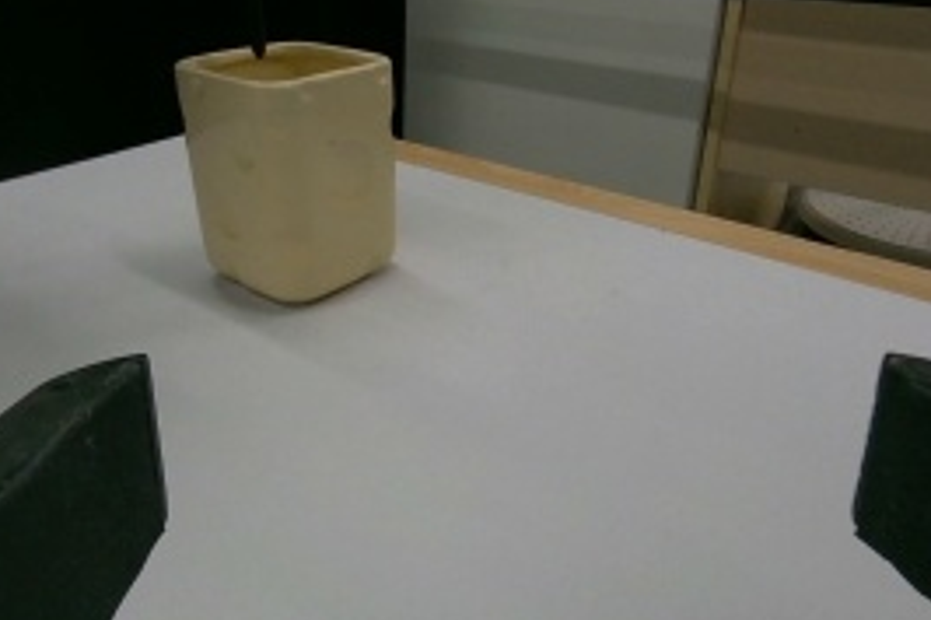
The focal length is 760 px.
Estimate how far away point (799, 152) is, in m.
1.41
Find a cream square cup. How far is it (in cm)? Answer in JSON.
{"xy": [288, 113], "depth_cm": 32.3}
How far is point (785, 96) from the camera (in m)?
1.38
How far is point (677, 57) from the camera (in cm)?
144.1
